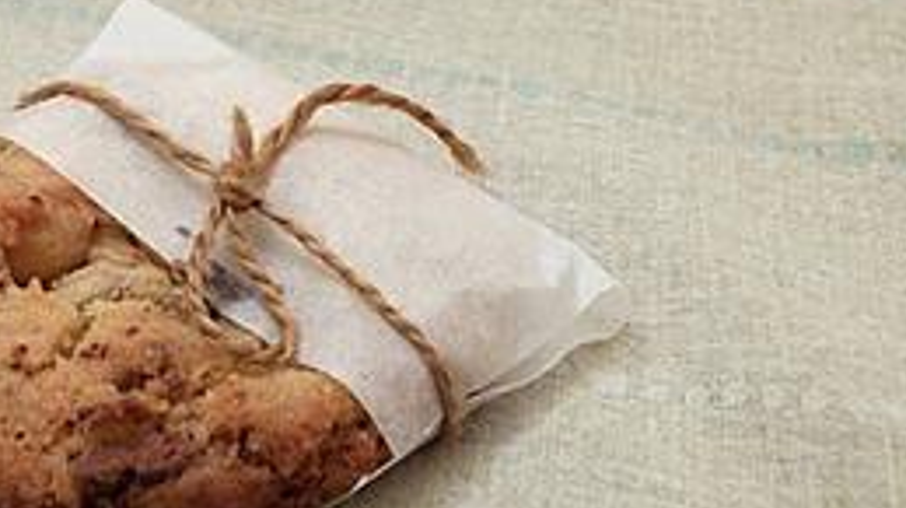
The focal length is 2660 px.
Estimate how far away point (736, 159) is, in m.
0.420
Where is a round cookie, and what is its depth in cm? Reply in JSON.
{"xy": [75, 362], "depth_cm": 36.2}
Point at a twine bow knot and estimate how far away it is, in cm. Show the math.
Pixel: (250, 201)
Endpoints: (50, 82), (463, 404)
Apparent size = sqrt((463 - 50)^2 + (404 - 82)^2) = 524 px
Actual size ≈ 7.4 cm
Depth = focal length * actual size / apparent size = 2660 * 7.4 / 524 = 37.6 cm
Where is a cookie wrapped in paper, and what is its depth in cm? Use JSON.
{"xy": [166, 303], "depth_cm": 37.0}
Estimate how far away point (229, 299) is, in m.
0.373
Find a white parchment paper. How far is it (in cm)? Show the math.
Pixel: (351, 208)
Endpoints: (64, 75), (561, 355)
Apparent size = sqrt((561 - 64)^2 + (355 - 75)^2) = 570 px
Actual size ≈ 8.2 cm
Depth = focal length * actual size / apparent size = 2660 * 8.2 / 570 = 38.3 cm
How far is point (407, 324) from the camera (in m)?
0.367
